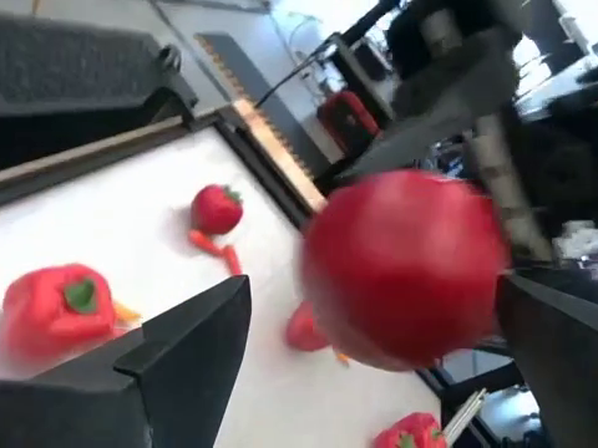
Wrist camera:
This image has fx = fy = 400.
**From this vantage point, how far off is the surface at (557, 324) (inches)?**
Depth: 3.0 in.

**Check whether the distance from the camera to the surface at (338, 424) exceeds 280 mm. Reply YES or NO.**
YES.

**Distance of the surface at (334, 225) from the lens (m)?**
The depth is 0.118 m.

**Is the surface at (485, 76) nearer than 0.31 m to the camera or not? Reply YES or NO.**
YES.

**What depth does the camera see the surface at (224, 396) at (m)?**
I'd estimate 0.091 m.

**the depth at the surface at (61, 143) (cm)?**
I'd estimate 90.5 cm.

